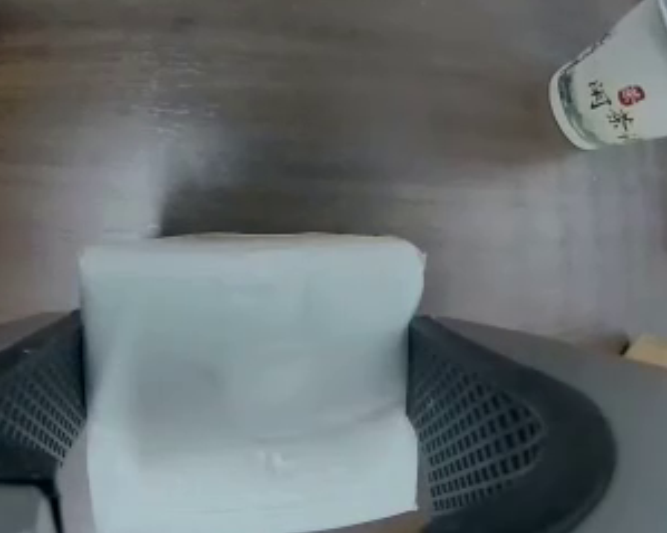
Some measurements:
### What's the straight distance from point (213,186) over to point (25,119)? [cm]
Looks like 9.5 cm.

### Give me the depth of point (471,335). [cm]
It's roughly 8.1 cm from the lens.

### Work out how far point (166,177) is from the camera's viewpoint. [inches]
Approximately 4.8 in.

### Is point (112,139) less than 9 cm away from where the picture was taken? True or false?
False

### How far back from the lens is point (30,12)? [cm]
It's about 8.8 cm away.

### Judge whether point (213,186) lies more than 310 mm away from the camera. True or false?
False

